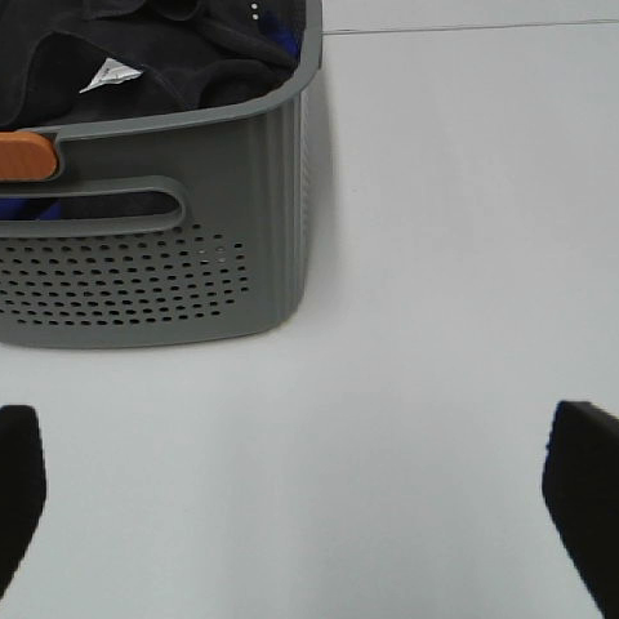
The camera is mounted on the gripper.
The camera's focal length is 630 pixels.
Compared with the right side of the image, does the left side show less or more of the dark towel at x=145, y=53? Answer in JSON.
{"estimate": "more"}
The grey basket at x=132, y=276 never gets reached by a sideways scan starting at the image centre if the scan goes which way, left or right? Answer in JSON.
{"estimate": "right"}
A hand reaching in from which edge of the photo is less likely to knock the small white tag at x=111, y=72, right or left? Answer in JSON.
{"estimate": "right"}
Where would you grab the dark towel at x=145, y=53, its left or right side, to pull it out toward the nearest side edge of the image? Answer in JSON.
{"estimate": "left"}
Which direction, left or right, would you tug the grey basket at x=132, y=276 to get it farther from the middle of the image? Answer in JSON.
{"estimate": "left"}
